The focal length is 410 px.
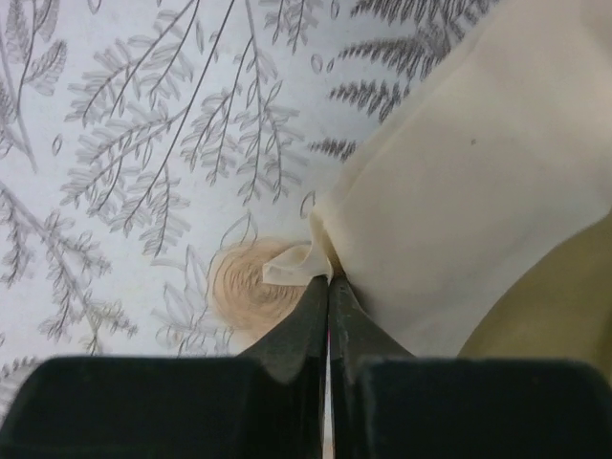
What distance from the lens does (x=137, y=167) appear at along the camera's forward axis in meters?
0.141

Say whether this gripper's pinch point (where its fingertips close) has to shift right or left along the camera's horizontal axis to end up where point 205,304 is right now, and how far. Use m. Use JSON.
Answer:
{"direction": "left", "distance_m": 0.046}

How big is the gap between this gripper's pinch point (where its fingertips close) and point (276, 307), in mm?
23

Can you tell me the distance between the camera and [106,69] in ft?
0.434

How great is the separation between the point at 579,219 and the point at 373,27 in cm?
9.8

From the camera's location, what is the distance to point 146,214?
0.480 ft

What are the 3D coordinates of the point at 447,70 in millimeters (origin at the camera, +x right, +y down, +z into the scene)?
(46, -52, 132)

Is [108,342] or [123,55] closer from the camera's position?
[123,55]

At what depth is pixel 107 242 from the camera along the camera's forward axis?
5.87 inches

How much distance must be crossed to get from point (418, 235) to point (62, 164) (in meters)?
0.122

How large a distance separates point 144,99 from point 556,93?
13.3cm

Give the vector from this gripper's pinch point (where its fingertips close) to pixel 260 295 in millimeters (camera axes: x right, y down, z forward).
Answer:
(-25, 4, 6)

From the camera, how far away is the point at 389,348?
0.269 ft

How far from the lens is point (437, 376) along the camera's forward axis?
32 millimetres

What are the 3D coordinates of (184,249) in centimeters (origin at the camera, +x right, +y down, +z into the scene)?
(-4.3, 0.7, 15.0)

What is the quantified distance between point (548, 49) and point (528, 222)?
0.057 m

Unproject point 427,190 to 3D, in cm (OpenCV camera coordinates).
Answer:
(4.2, -1.3, 14.0)

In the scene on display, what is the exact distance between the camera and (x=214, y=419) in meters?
0.031

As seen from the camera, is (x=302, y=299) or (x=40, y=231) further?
(x=40, y=231)

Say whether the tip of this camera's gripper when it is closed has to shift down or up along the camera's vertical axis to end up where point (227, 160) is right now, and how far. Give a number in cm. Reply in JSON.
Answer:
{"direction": "up", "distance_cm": 4.3}

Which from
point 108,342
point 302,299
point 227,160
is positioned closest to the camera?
point 302,299

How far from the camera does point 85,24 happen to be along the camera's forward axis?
0.129 metres

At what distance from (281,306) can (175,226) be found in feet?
0.158

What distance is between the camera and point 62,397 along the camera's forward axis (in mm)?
33

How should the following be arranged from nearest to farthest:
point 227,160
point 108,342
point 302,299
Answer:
point 302,299 → point 227,160 → point 108,342

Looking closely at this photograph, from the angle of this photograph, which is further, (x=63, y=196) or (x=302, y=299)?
(x=63, y=196)

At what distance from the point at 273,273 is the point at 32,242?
84 millimetres
